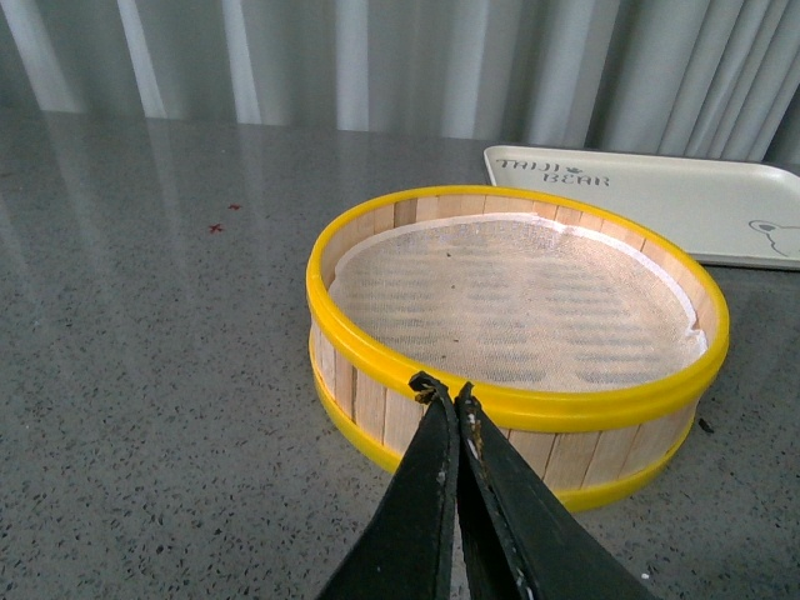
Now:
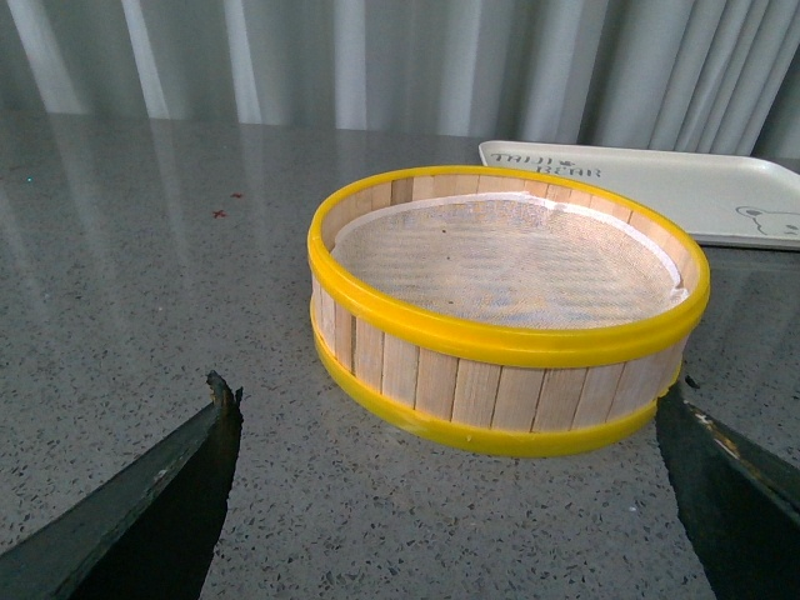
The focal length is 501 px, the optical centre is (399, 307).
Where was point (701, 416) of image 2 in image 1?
on the gripper
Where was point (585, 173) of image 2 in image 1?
[593, 181]
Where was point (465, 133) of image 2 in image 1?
[469, 134]
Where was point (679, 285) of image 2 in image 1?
[695, 325]
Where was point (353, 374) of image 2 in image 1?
[353, 421]
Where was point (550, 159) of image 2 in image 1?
[557, 165]
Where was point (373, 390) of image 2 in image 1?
[374, 441]
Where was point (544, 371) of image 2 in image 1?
[555, 435]
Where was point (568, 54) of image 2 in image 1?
[577, 56]
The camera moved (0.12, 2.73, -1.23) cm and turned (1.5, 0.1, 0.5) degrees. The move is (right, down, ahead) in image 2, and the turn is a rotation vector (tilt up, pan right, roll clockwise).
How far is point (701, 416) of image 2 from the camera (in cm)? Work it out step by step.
Same point in image 1: it moves with the camera, so can't triangulate
Estimated depth ≈ 9.0 cm
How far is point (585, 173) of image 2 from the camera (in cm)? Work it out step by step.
Same point in image 1: (593, 181)
Lens distortion: small
Without the rotation = (593, 181) rotated by (-1.5, -0.1, -0.5) degrees = (590, 193)
Parallax in y = 193 - 173 = 20 px
Pixels from centre = 193 - 307 = -114 px
Depth = (focal length * move down - pixels from centre * move ahead) / parallax = (501 * 2.73 - (-114) * (-1.23)) / 20 = (1367.73 - 140.22) / 20 = 1227.51 / 20 = 61.4 cm
